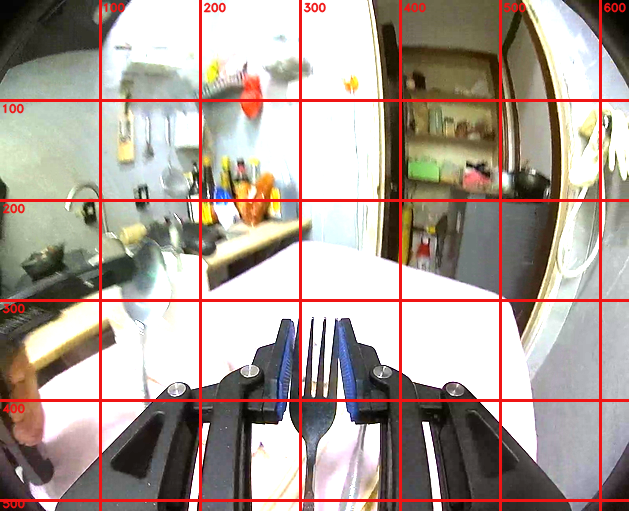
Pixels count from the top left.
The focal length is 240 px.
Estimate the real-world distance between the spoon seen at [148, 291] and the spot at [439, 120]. 83.4 inches or so.
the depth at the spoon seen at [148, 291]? It's roughly 5.4 inches from the lens.
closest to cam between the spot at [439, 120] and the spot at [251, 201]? It looks like the spot at [251, 201] is nearer.
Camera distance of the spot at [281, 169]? Somewhere near 31.6 inches.
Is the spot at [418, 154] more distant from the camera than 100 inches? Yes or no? no
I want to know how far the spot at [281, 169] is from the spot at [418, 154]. That's roughly 57.9 inches.
